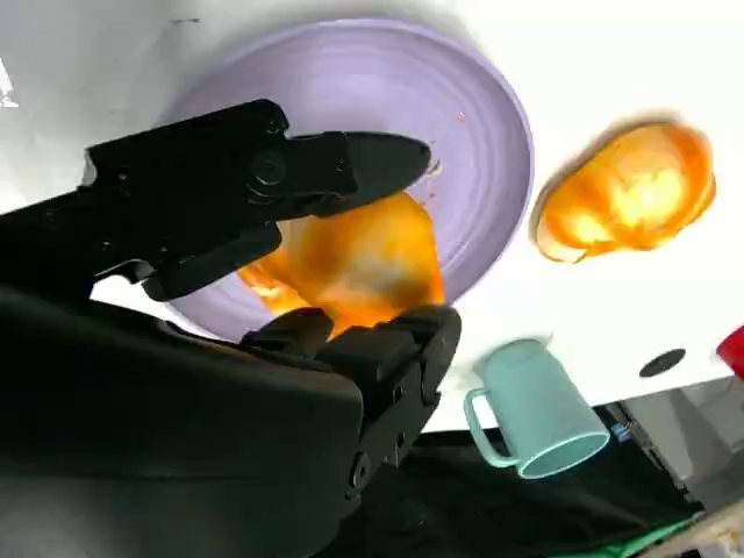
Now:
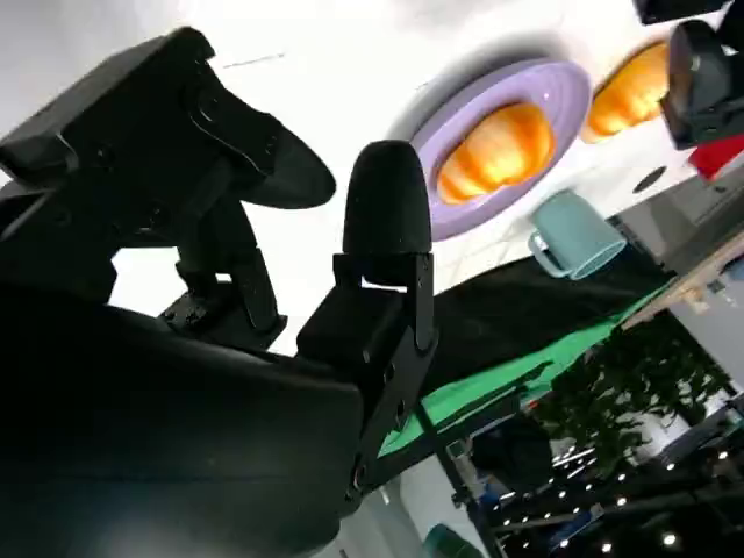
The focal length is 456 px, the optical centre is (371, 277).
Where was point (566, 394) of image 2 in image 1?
out of view
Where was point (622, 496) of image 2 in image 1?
out of view
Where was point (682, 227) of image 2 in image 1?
[715, 448]
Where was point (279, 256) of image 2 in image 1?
out of view
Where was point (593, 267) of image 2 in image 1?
[558, 466]
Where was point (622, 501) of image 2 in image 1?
out of view
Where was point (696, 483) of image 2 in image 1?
out of view
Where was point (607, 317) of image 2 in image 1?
[601, 548]
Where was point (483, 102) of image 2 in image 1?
[330, 112]
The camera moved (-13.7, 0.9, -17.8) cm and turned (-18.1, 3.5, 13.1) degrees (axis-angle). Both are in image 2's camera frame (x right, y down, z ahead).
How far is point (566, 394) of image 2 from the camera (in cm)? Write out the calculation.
In image 1: out of view, so can't triangulate
Depth ≈ 224.0 cm
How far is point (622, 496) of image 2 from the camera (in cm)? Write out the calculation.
In image 1: out of view, so can't triangulate
Depth ≈ 274.2 cm
